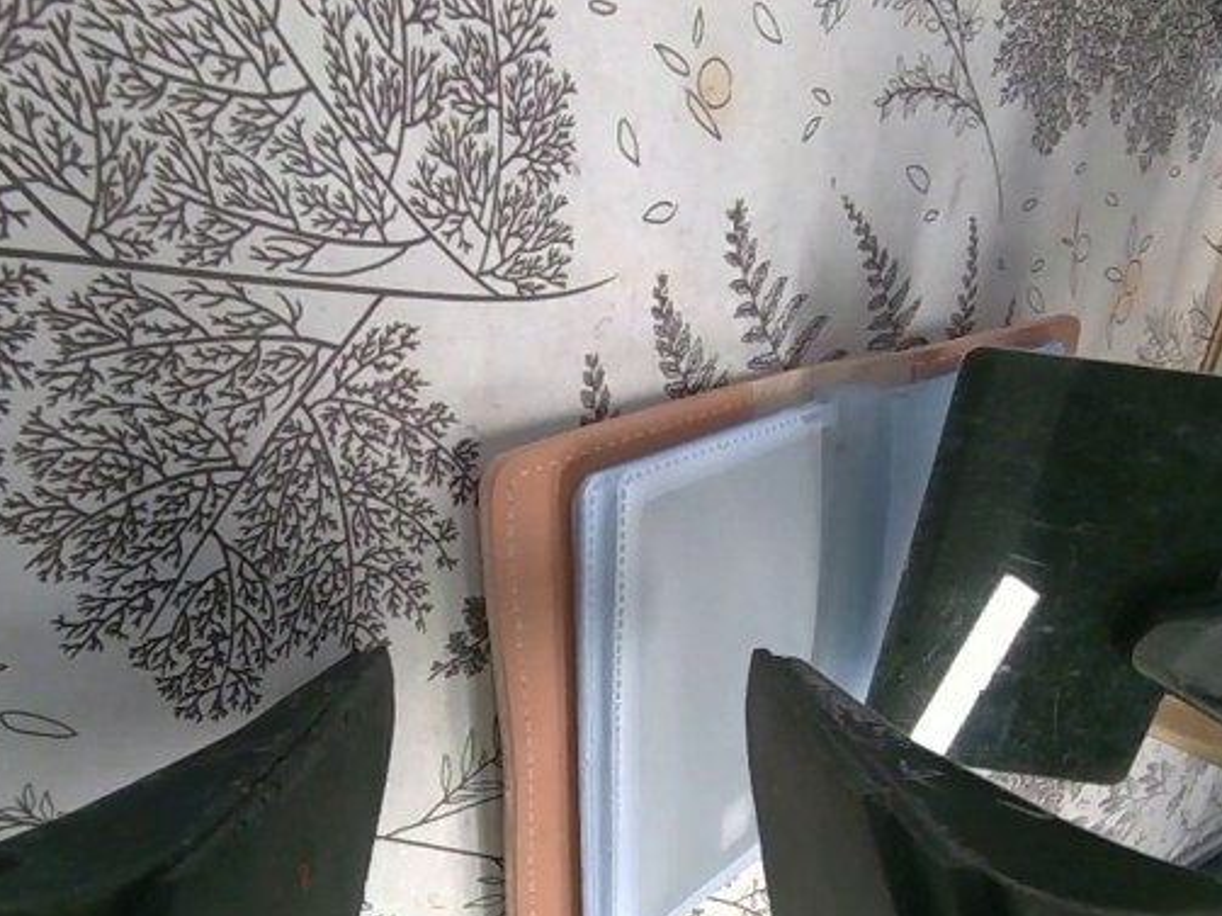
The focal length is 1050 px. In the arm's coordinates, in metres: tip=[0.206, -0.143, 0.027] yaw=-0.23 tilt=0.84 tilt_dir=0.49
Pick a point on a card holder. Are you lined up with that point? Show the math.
Card holder: at (540, 681)
Spot straight below the gripper: (518, 647)
Error right in the image ≈ 0.004 m
Error up in the image ≈ -0.007 m
Image right, in the arm's axes = (cos(yaw), sin(yaw)) = (cos(-0.23), sin(-0.23)) = (0.974, -0.228)
Image up, in the arm's axes = (-sin(yaw), cos(yaw)) = (0.228, 0.974)
Move = error right × image right + error up × image up = 0.004 × (0.974, -0.228) + (-0.007) × (0.228, 0.974) = (0.002, -0.008) m
Goal = tip + move = (0.206, -0.143) + (0.002, -0.008) = (0.208, -0.151) m
Distance to move = √(0.002² + (-0.008)²) = 0.008 m
Lined up (within 0.02 m)? 0.008 < 0.02, so yes
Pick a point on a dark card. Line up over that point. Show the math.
Dark card: at (1070, 552)
Spot straight below the gripper: (518, 647)
Error right in the image ≈ 0.089 m
Error up in the image ≈ 0.005 m
Image right, in the arm's axes = (cos(yaw), sin(yaw)) = (cos(-0.23), sin(-0.23)) = (0.974, -0.228)
Image up, in the arm's axes = (-sin(yaw), cos(yaw)) = (0.228, 0.974)
Move = error right × image right + error up × image up = 0.089 × (0.974, -0.228) + 0.005 × (0.228, 0.974) = (0.088, -0.015) m
Goal = tip + move = (0.206, -0.143) + (0.088, -0.015) = (0.294, -0.158) m
Distance to move = √(0.088² + (-0.015)²) = 0.089 m
Lined up before moving (within 0.02 m)? 0.089 ≥ 0.02, so no
